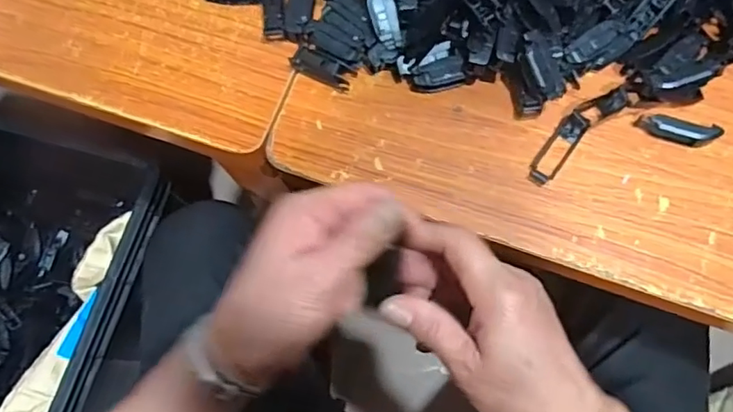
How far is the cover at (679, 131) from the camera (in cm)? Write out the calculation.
Edge pixels: (635, 122), (718, 138)
True span ≈ 5.9 cm
Span in the image = sqrt((718 - 635)^2 + (138 - 122)^2) = 85 px
Focal length ≈ 550 px
Distance = focal length * true span / span in the image = 550 * 5.9 / 85 = 38.2 cm
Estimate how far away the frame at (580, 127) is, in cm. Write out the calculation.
Edge pixels: (528, 177), (627, 83)
True span ≈ 9.7 cm
Span in the image = sqrt((627 - 528)^2 + (177 - 83)^2) = 137 px
Distance = focal length * true span / span in the image = 550 * 9.7 / 137 = 38.9 cm
